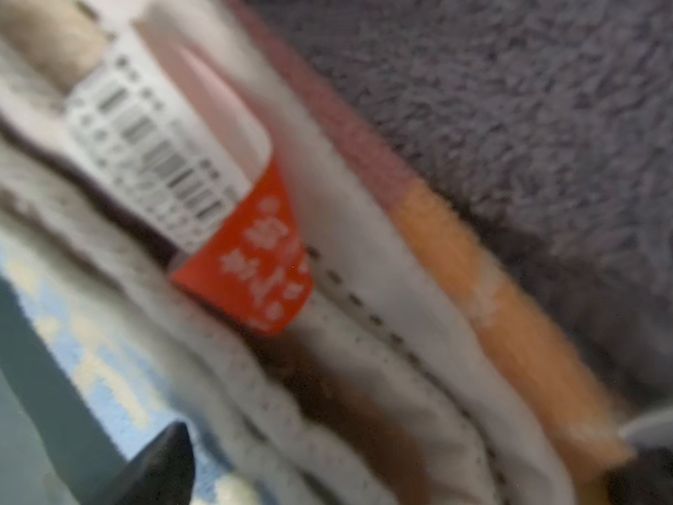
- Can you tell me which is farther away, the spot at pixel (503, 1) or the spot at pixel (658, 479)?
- The spot at pixel (658, 479)
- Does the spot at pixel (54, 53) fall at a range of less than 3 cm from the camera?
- No
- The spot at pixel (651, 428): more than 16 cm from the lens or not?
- No
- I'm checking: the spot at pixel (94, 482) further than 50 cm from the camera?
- No
